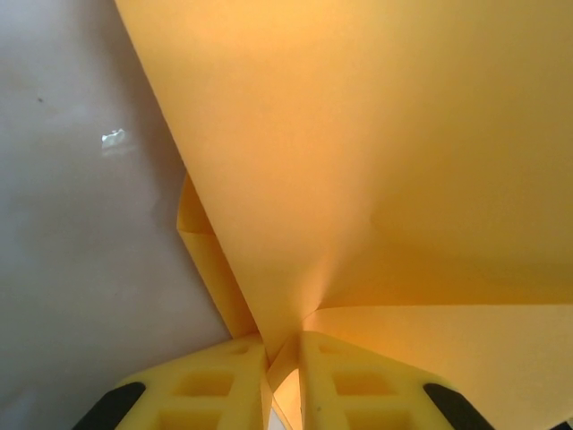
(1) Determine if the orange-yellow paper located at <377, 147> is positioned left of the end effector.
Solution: No.
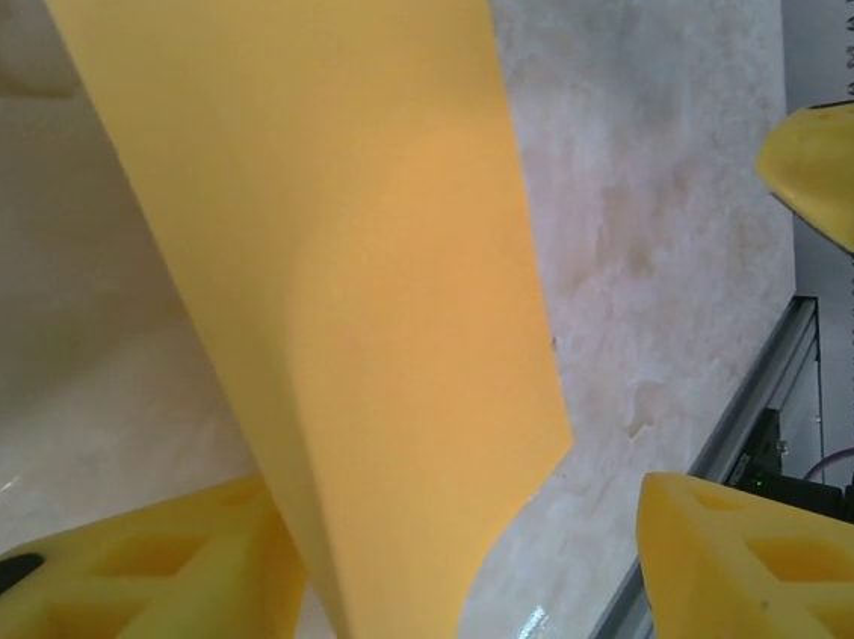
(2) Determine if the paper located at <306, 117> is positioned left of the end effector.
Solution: Yes.
